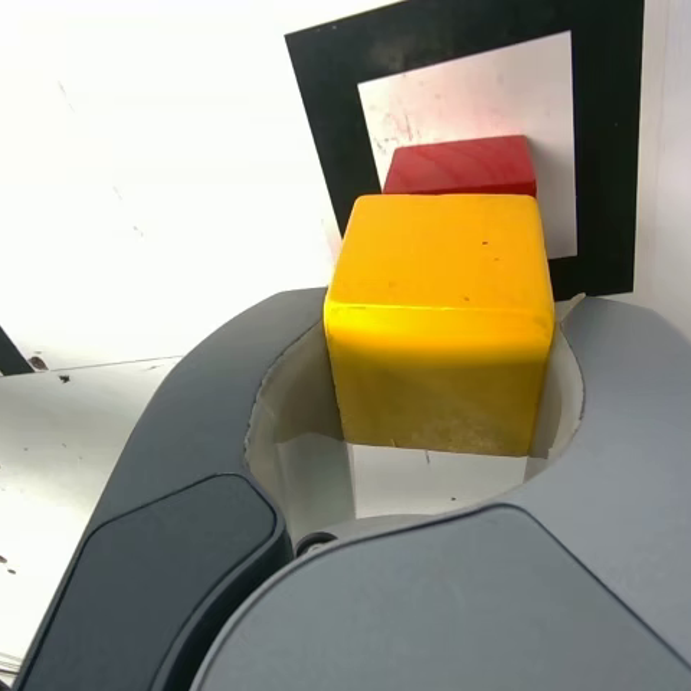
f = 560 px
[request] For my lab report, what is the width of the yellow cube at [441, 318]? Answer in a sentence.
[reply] The real width of the yellow cube at [441, 318] is roughly 0.040 meters.
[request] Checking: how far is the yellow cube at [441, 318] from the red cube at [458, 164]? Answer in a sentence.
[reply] The red cube at [458, 164] lies at a distance from the yellow cube at [441, 318] of about 0.081 meters.
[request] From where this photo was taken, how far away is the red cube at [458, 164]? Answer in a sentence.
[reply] The red cube at [458, 164] lies at roughly 0.160 meters from the camera.
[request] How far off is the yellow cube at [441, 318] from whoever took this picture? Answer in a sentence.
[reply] The camera's distance to the yellow cube at [441, 318] comes out to 0.096 meters.
